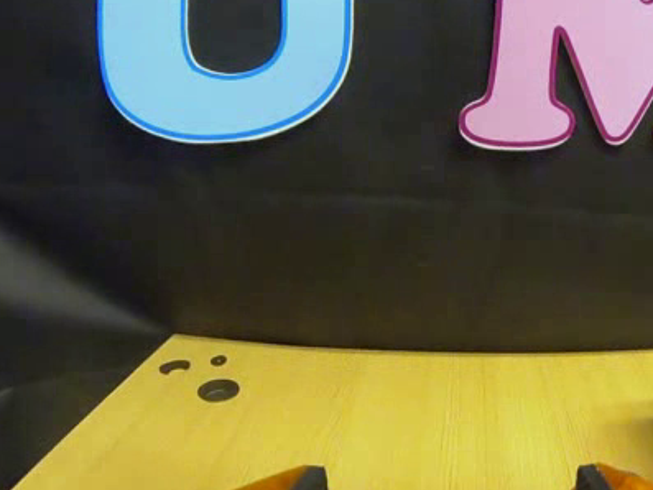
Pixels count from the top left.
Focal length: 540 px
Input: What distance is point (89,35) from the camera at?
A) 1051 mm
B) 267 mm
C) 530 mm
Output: C
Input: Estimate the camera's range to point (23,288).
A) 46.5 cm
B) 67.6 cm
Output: B
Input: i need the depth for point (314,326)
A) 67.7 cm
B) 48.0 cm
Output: A
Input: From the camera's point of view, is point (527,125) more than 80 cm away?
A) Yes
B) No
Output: B
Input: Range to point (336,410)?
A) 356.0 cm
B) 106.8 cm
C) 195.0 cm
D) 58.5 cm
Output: D
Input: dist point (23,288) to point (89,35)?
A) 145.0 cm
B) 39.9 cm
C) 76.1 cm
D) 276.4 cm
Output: B
